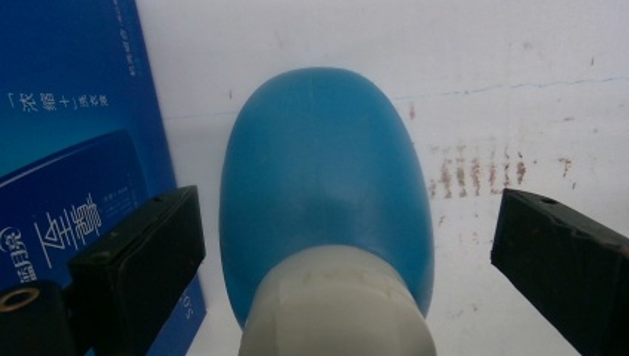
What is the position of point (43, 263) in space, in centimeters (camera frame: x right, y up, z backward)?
(-10.1, -3.2, -12.0)

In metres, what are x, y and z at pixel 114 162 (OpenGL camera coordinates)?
(-0.104, 0.009, -0.167)

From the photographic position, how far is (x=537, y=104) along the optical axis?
0.226 meters

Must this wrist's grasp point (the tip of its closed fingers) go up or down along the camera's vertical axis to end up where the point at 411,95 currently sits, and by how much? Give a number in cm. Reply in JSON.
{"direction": "up", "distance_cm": 6.5}

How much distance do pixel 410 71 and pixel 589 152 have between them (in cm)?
14.9

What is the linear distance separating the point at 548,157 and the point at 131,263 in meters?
0.274

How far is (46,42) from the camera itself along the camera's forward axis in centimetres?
13.1

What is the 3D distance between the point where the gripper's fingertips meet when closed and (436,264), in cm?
18.1

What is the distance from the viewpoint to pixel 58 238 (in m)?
0.128

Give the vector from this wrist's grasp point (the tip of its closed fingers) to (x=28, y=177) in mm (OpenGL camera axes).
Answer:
(-114, 8, -3)

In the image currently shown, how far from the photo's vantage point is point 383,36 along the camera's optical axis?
0.694ft

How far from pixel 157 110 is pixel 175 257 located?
0.172 metres

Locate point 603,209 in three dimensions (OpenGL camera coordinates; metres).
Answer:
(0.223, -0.024, -0.247)

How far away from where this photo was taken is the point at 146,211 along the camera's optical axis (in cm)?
8.0

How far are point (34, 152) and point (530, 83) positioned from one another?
28.0 centimetres

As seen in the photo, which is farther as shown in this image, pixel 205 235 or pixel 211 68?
pixel 205 235

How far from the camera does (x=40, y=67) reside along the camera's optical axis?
0.127m

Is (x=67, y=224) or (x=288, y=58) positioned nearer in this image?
(x=67, y=224)

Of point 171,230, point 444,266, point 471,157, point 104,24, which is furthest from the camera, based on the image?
point 444,266

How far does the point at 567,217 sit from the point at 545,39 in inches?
7.79

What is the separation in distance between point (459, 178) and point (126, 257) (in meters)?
0.230

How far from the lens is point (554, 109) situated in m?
0.227

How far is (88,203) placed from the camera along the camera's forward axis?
14.5cm

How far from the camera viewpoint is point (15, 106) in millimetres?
114

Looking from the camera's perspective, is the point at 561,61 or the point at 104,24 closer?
the point at 104,24

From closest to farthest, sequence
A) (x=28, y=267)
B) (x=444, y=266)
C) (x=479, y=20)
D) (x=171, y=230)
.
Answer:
(x=171, y=230) → (x=28, y=267) → (x=479, y=20) → (x=444, y=266)

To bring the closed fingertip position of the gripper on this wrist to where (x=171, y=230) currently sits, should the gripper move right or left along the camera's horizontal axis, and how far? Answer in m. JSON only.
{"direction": "left", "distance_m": 0.045}
